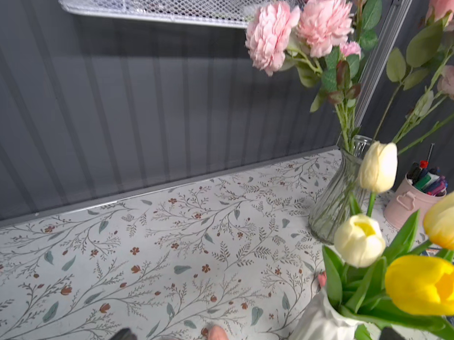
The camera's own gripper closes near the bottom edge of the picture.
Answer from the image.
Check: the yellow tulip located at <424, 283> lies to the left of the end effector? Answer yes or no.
No
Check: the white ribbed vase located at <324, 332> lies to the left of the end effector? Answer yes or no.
No
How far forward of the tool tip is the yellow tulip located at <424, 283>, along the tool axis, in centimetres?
4.1
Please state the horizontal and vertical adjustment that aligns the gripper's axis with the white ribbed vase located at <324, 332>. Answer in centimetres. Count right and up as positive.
[7.8, -16.0]
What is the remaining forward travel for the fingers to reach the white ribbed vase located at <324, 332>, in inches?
4.8
